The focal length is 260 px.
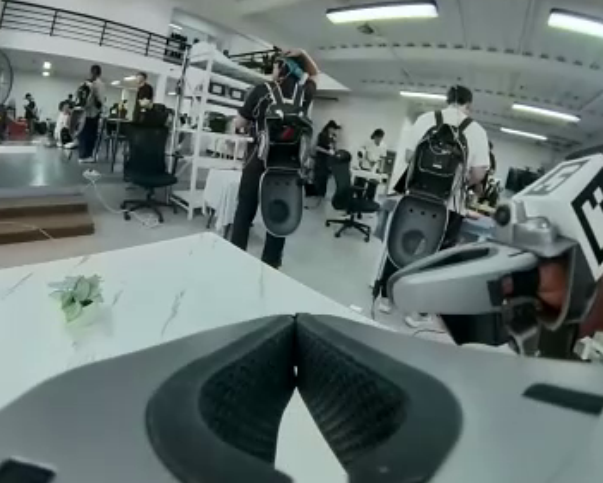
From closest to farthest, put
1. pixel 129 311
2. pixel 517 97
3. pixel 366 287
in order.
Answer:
pixel 129 311, pixel 366 287, pixel 517 97

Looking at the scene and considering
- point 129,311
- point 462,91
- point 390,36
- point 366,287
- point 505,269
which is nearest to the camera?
point 505,269

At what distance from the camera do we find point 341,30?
119.50 inches

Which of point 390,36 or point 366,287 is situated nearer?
point 366,287

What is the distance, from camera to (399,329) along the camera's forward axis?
70.02 inches

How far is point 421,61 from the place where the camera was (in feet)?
11.406

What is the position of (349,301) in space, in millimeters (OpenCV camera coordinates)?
(376, 478, 2041)

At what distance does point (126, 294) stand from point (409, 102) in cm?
576.7

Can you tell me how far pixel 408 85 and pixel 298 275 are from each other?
4847 mm

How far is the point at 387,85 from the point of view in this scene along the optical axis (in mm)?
4688

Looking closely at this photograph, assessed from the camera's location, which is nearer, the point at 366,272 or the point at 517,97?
the point at 366,272

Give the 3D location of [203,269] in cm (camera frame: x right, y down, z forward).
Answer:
(-24.0, 7.2, 62.1)

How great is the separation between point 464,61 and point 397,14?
1.991 meters

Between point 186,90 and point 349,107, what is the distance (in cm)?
362.7

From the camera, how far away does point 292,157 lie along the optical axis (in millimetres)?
1603

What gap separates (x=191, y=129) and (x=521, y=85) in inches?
210.31

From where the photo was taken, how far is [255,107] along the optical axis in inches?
59.11

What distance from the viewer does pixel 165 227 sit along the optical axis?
2481mm

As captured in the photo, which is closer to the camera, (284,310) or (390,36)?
(284,310)

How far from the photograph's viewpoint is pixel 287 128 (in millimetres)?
1465

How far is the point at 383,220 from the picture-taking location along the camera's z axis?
205.8cm

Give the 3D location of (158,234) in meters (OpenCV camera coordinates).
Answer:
(-1.372, -0.033, 2.316)

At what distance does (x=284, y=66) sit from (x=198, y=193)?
1.909 m
